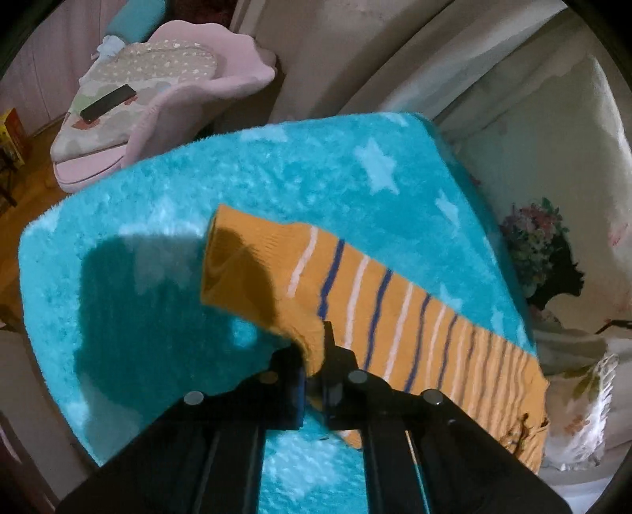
Q: Pick the farther one: pixel (262, 376) or pixel (233, 352).
A: Pixel (233, 352) sits farther back.
Q: Verify: the blanket at (130, 308) has smaller depth from the camera than pixel (367, 160). Return a boolean.
A: true
Q: Is pixel (406, 389) farther from the camera than pixel (392, 256), or is it the other way around?
A: Pixel (392, 256) is the more distant one.
